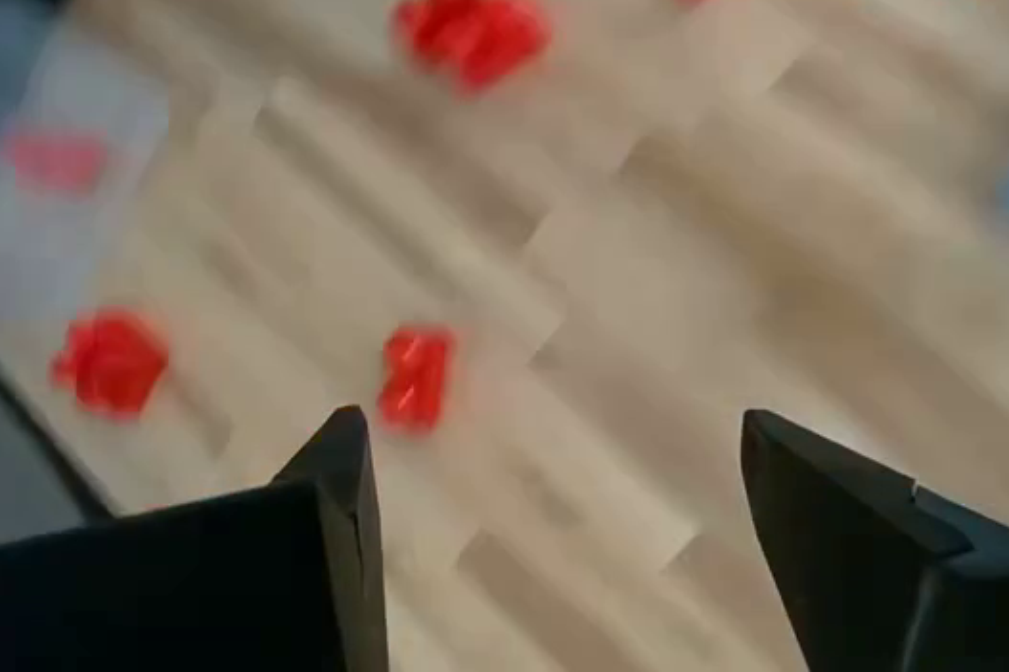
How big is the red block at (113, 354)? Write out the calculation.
True size ≈ 7.5 cm
Edge pixels: (84, 407), (135, 317)
Size in the image = sqrt((135 - 84)^2 + (407 - 317)^2) = 103 px
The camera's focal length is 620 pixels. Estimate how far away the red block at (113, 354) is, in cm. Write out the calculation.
Depth = focal length * true size / size in the image = 620 * 7.5 / 103 = 45.1 cm
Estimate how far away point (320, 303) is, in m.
0.439
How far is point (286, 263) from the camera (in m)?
0.448
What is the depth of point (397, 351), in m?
0.383
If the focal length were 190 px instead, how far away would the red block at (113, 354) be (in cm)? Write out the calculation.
Depth = focal length * true size / size in the image = 190 * 7.5 / 103 = 13.8 cm
